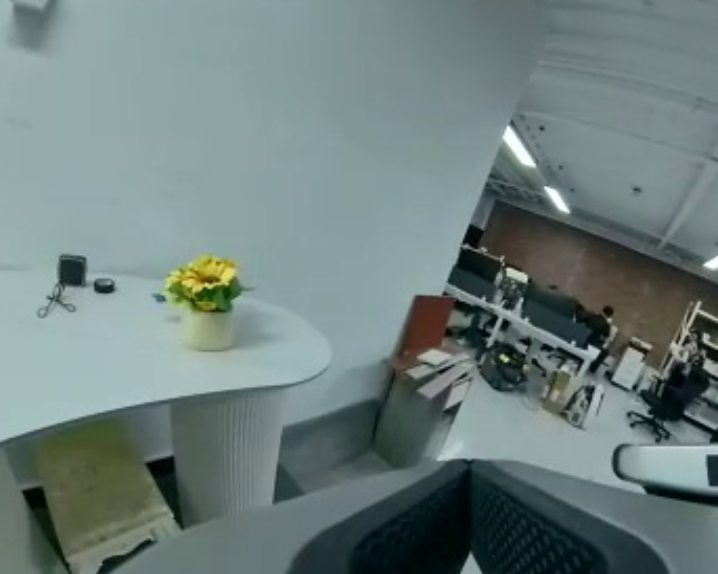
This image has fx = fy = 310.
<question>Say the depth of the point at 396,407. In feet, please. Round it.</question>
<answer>approximately 6 feet</answer>
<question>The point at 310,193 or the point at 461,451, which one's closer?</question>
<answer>the point at 310,193</answer>
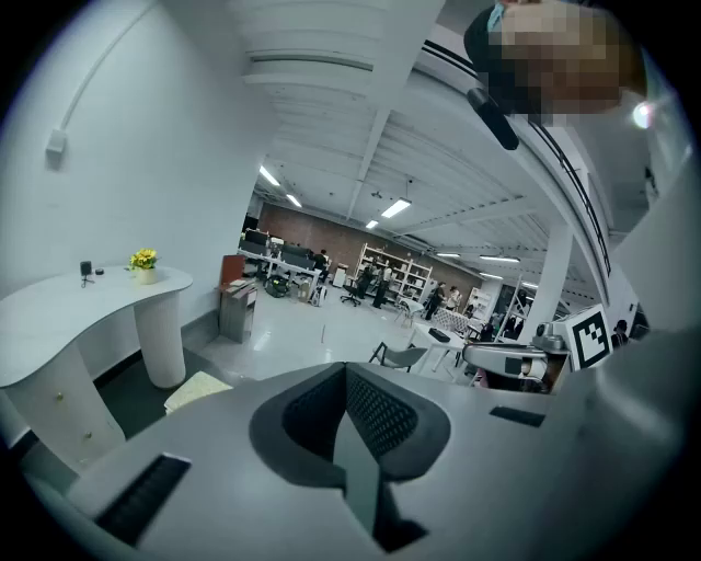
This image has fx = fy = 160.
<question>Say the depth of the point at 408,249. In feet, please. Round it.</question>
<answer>approximately 17 feet</answer>
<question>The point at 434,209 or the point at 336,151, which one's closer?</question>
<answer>the point at 336,151</answer>
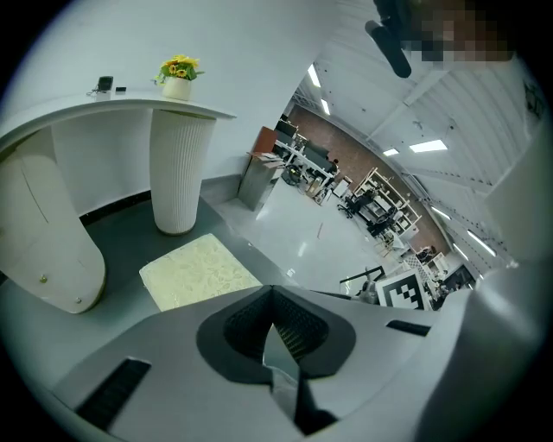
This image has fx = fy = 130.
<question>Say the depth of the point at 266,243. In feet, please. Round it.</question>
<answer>approximately 5 feet</answer>
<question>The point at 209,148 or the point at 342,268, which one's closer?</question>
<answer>the point at 209,148</answer>
